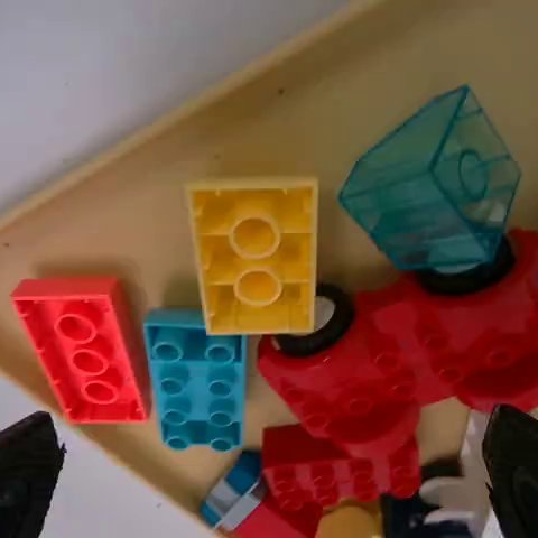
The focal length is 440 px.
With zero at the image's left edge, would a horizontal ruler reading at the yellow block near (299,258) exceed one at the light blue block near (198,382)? yes
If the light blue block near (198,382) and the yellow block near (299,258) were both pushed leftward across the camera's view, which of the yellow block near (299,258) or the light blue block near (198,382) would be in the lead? the light blue block
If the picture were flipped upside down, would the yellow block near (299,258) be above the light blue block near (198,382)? no
